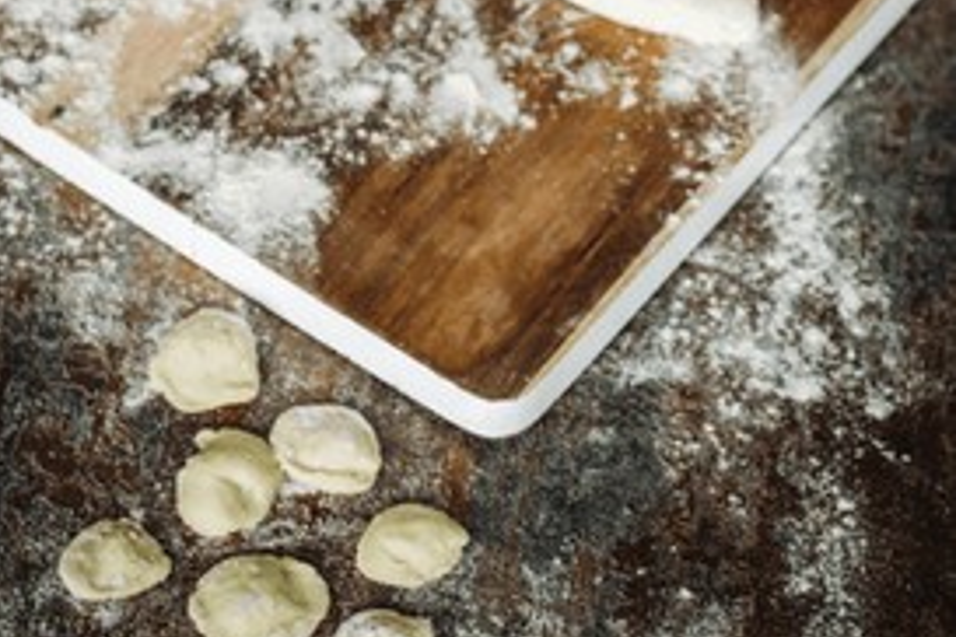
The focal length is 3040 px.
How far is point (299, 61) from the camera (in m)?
1.058
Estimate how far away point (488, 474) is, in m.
0.987
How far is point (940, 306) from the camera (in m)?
1.024
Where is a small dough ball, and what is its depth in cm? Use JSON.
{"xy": [257, 607], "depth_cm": 94.2}
